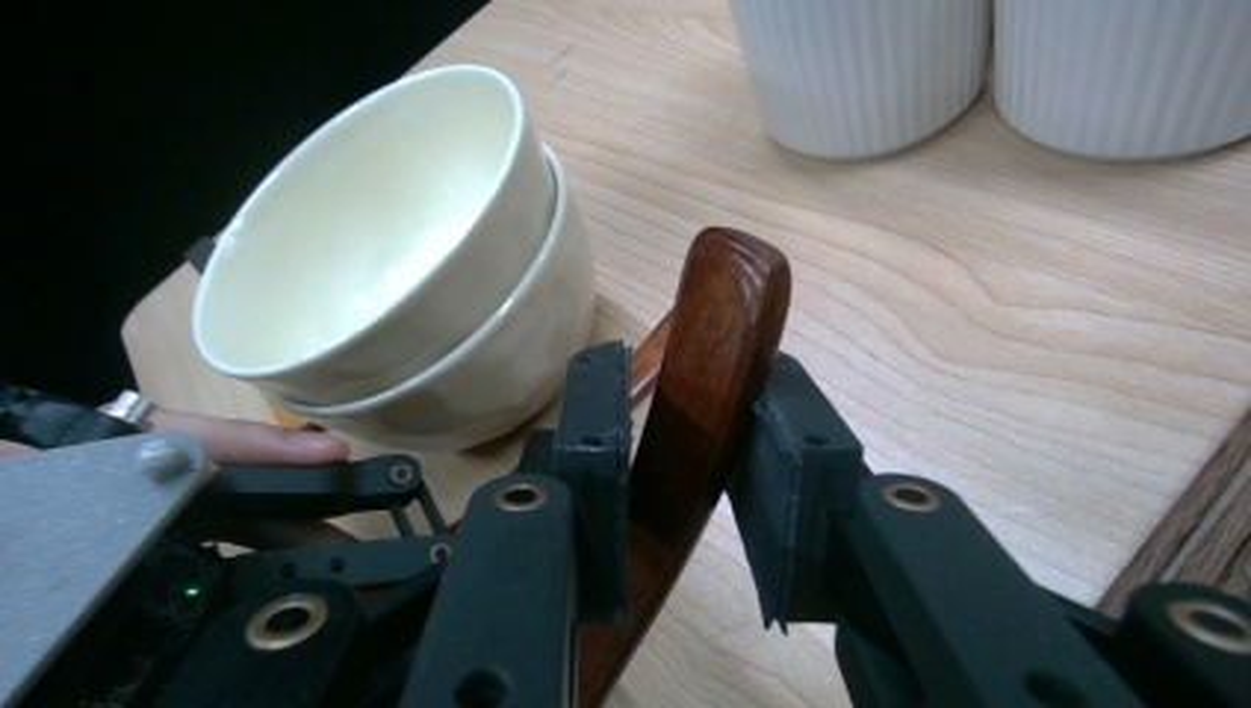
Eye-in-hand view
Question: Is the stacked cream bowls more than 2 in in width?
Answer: Yes

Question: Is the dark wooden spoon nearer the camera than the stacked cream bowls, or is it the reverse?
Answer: dark wooden spoon

